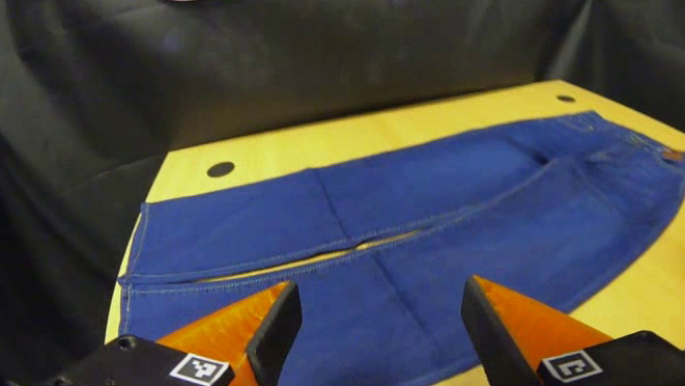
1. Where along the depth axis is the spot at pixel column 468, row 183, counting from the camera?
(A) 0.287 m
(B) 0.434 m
B
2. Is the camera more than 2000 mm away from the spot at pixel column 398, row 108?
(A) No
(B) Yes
A
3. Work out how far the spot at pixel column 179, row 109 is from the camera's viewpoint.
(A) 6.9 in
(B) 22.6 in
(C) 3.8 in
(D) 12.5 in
B
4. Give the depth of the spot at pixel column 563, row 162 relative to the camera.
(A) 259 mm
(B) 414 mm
B
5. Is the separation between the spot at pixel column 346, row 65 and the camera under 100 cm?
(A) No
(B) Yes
B
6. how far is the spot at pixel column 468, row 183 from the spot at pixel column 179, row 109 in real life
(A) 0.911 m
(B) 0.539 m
B
